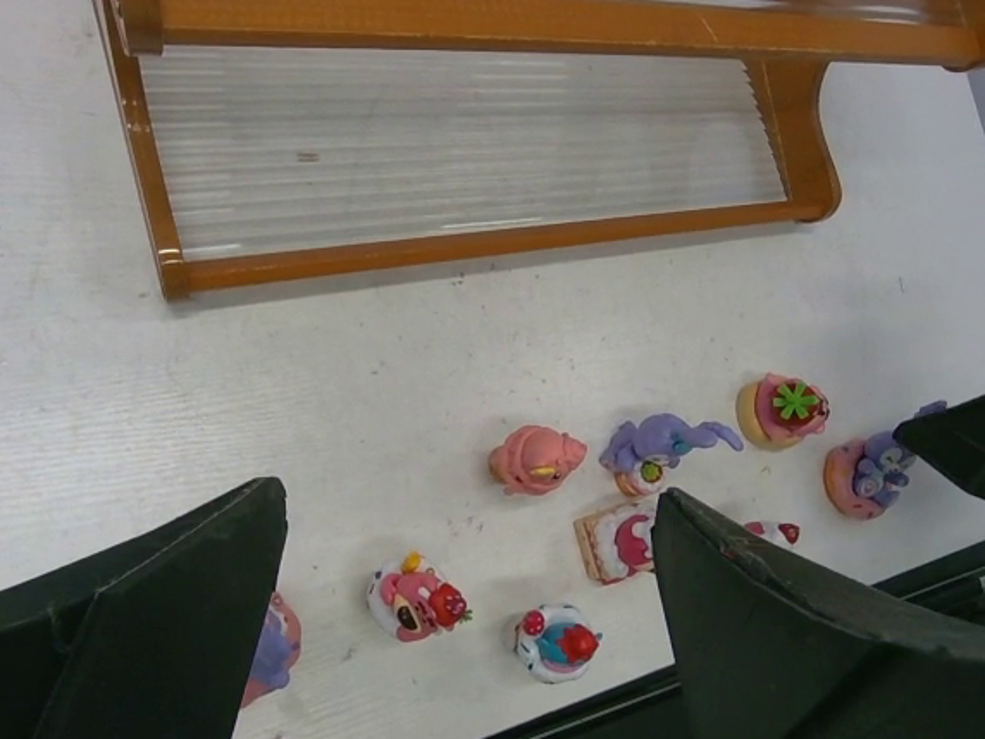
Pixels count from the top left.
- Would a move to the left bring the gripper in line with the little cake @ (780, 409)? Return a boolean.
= False
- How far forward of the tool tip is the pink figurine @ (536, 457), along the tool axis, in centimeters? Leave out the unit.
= 12.4
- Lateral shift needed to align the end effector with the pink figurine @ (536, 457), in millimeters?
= 27 right
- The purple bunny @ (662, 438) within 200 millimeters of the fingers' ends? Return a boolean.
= False
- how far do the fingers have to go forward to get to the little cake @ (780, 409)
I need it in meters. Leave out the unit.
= 0.217
